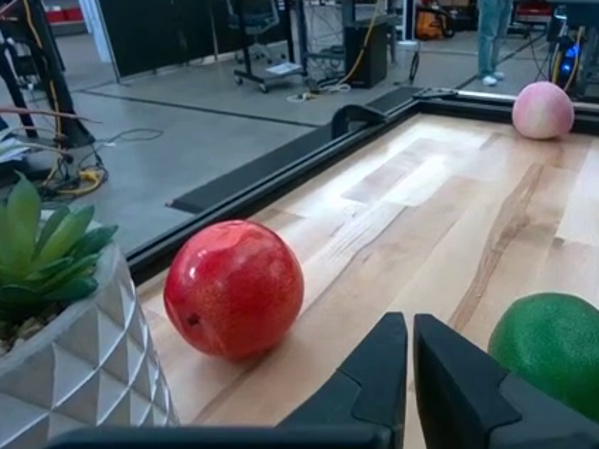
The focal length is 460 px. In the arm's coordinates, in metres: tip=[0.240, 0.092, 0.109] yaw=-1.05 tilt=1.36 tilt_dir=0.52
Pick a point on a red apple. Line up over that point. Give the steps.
Red apple: pixel (234, 288)
Where the gripper would land: below the image
Offset right in the image ≈ -0.085 m
Offset up in the image ≈ 0.119 m
Image right, in the arm's axes = (cos(yaw), sin(yaw)) = (cos(-1.05), sin(-1.05)) = (0.498, -0.867)
Image up, in the arm's axes = (-sin(yaw), cos(yaw)) = (0.867, 0.498)
Move = offset right * image right + offset up * image up = -0.085 * (0.498, -0.867) + 0.119 * (0.867, 0.498) = (0.061, 0.133) m
Goal = tip + move = (0.240, 0.092) + (0.061, 0.133) = (0.301, 0.225) m
Length of the move = sqrt(0.061^2 + 0.133^2) = 0.146 m
Lined up already (within 0.02 m)? 0.146 >= 0.02, so no
